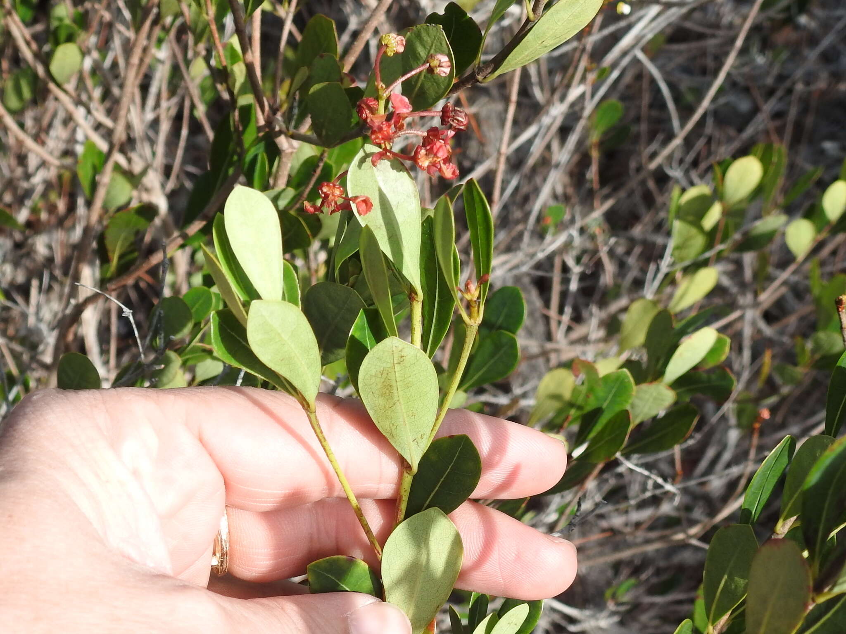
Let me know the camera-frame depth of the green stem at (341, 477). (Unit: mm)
Around 184 mm.
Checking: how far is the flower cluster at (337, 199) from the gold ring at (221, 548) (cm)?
I'd say 9.5 cm.
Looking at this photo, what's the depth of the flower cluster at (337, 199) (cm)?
I'd estimate 19.7 cm.
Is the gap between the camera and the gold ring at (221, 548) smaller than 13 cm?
no
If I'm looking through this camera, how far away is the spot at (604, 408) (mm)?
Depth: 239 mm.
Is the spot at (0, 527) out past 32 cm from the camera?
no
